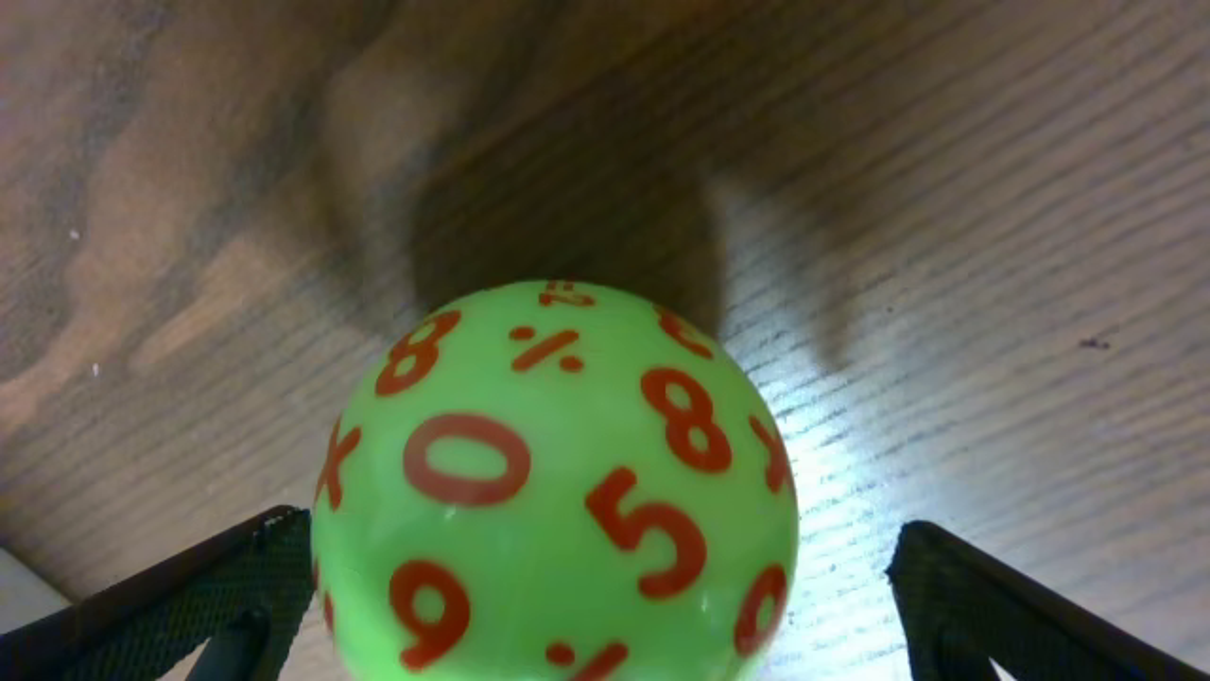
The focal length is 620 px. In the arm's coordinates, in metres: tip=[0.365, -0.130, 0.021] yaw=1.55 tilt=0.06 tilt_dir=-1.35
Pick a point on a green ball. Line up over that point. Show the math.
Green ball: pixel (556, 526)
Going straight down, the gripper lands at: (608, 439)
Error right in the image ≈ -0.003 m
Error up in the image ≈ 0.030 m, ignoring height (the point only appears below the landing spot because of the viewpoint)
Image right, in the arm's axes = (cos(yaw), sin(yaw)) = (cos(1.55), sin(1.55)) = (0.021, 1.000)
Image up, in the arm's axes = (-sin(yaw), cos(yaw)) = (-1.000, 0.021)
Move = error right * image right + error up * image up = -0.003 * (0.021, 1.000) + 0.030 * (-1.000, 0.021) = (-0.030, -0.002) m
New position = tip + move = (0.365, -0.130) + (-0.030, -0.002) = (0.335, -0.132) m
Distance to move = sqrt((-0.030)^2 + (-0.002)^2) = 0.030 m
Lined up before the move (within 0.02 m)? 0.030 >= 0.02, so no
